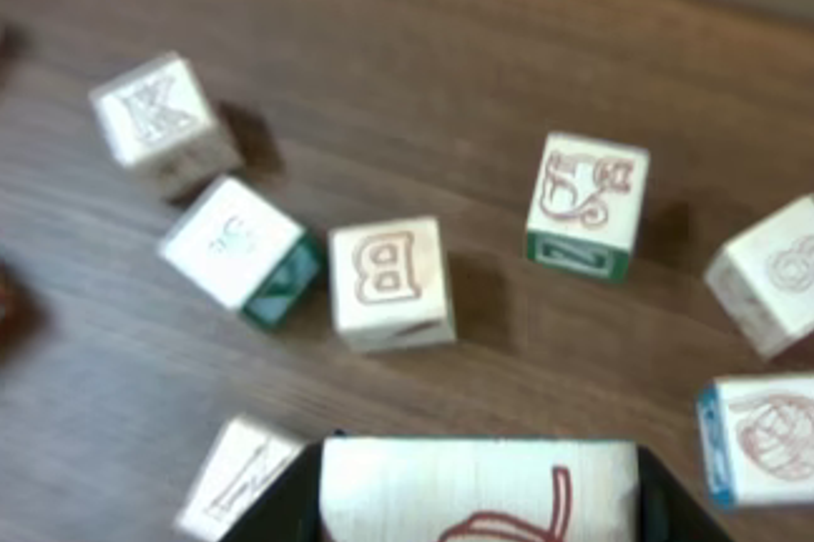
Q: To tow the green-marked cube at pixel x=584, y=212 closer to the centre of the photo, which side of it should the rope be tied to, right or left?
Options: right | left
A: left
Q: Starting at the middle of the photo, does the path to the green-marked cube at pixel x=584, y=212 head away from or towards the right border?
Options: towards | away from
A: towards
